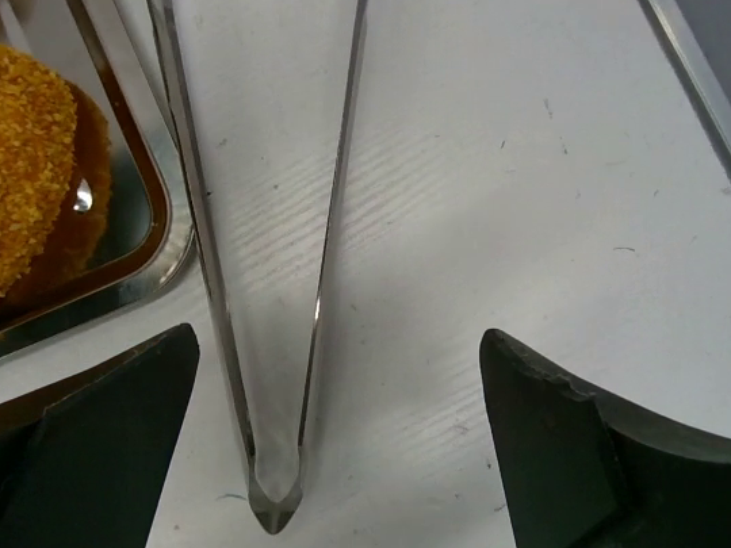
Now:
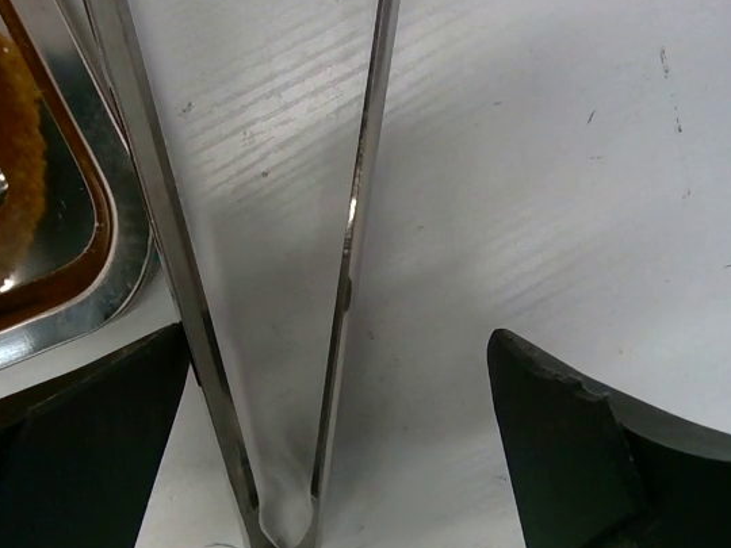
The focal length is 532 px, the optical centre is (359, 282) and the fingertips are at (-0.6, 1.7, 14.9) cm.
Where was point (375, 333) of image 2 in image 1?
[356, 304]
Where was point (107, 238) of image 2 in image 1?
[160, 233]
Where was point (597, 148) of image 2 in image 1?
[510, 164]
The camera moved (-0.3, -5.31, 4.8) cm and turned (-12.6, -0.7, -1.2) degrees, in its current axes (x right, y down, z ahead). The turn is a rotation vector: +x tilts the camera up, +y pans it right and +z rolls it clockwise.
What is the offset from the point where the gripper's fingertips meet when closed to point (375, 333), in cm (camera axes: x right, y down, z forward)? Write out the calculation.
Same point in image 1: (356, 304)
Lens distortion: small
With the camera's turn undone = (356, 304) rotated by (12.6, 0.7, 1.2) degrees = (363, 186)
Parallax in y = 186 - 333 = -147 px
Pixels from centre = 186 - 282 = -96 px
Depth = (focal length · move down - pixels from centre · move ahead) / parallax = (532 · (-5.31) - (-96) · 4.8) / (-147) = (-2824.92 - (-460.8)) / (-147) = -2364.12 / (-147) = 16.1 cm
Right of the camera = (x - centre x) · depth / focal length = (375 - 359) · 16.1 / 532 = 0.5 cm
Down from the camera = (y - centre y) · depth / focal length = (333 - 282) · 16.1 / 532 = 1.5 cm
From the fingertips = (right, down, depth) - fingertips = (0.5, 1.5, 16.1) - (-0.6, 1.7, 14.9) = (1.1, -0.2, 1.2) cm
Would closing now pinch that exact spot? maybe
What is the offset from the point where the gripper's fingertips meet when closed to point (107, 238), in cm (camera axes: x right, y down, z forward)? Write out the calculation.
Same point in image 1: (160, 233)
Lens distortion: small
With the camera's turn undone = (160, 233) rotated by (12.6, 0.7, 1.2) degrees = (161, 107)
Parallax in y = 107 - 238 = -131 px
Pixels from centre = 107 - 282 = -175 px
Depth = (focal length · move down - pixels from centre · move ahead) / parallax = (532 · (-5.31) - (-175) · 4.8) / (-131) = (-2824.92 - (-840)) / (-131) = -1984.92 / (-131) = 15.2 cm
Right of the camera = (x - centre x) · depth / focal length = (107 - 359) · 15.2 / 532 = -7.2 cm
Down from the camera = (y - centre y) · depth / focal length = (238 - 282) · 15.2 / 532 = -1.3 cm
From the fingertips = (right, down, depth) - fingertips = (-7.2, -1.3, 15.2) - (-0.6, 1.7, 14.9) = (-6.6, -3.0, 0.3) cm
Would closing now pinch that exact spot? no
